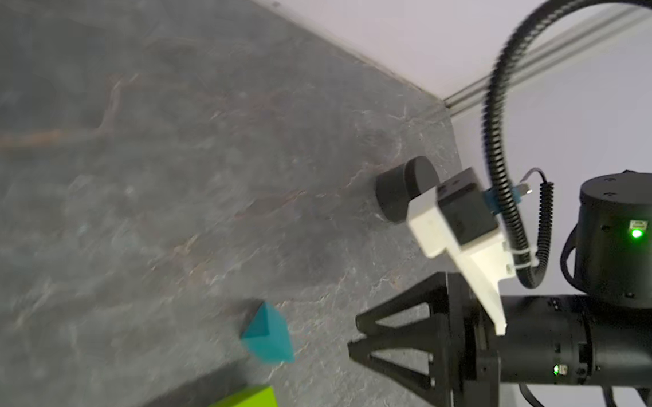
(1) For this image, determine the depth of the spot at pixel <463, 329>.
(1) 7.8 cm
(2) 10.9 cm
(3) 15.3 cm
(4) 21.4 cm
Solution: (4)
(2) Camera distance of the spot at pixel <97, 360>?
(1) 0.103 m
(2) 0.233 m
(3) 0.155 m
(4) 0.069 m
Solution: (2)
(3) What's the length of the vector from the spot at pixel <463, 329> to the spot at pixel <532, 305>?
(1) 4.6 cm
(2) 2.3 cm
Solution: (1)
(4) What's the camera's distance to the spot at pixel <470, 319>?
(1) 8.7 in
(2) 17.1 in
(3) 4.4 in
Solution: (1)
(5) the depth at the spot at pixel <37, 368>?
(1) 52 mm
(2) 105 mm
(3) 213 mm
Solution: (3)
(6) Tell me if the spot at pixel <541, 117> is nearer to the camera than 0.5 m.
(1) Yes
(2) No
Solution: (2)
